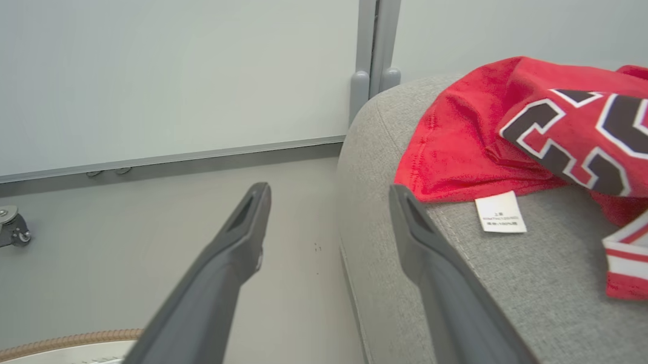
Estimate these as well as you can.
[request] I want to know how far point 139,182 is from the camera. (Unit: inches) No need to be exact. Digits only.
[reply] 29
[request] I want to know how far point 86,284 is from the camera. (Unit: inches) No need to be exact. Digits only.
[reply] 21
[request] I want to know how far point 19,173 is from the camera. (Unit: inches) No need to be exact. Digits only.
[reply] 26
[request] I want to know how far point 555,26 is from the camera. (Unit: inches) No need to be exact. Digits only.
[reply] 25
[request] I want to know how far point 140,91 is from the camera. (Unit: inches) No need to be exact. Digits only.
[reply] 23
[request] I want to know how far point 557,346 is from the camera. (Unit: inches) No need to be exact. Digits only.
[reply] 6
